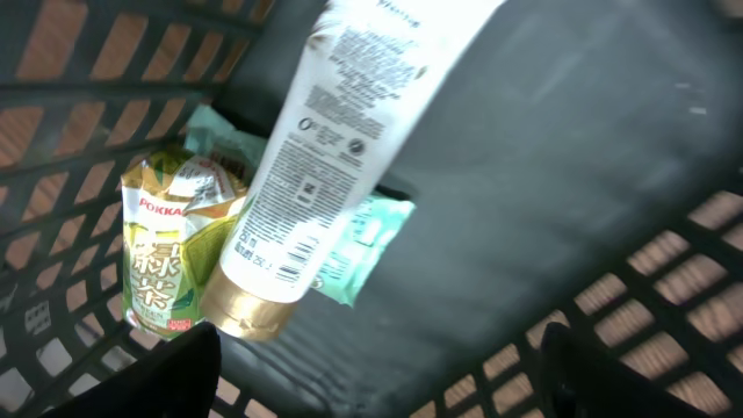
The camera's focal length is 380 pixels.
> Which way should a virtual pan shift the view, right or left, so that the green packet at 233,146 drifts toward the edge?
Right.
> To correct an aim that landed on the green packet at 233,146 when the tube was the target, which way in the image should it move, left or right?
Right.
